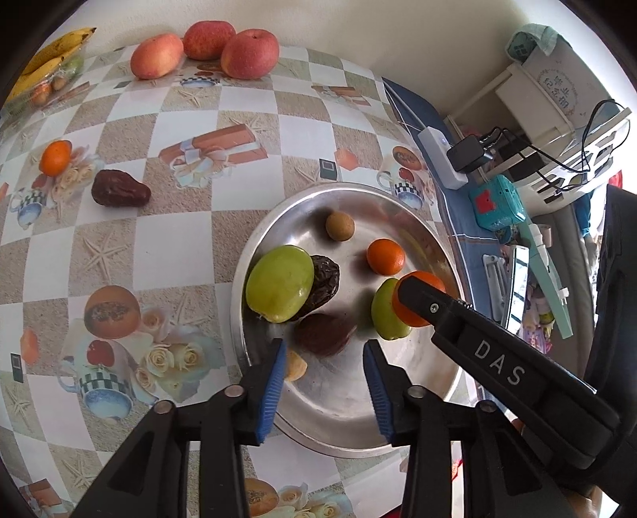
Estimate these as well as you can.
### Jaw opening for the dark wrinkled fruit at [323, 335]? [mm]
39

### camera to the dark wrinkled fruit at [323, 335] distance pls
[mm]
177

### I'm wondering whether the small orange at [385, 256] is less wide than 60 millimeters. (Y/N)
Y

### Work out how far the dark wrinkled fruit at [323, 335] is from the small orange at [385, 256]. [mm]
90

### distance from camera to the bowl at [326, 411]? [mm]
178

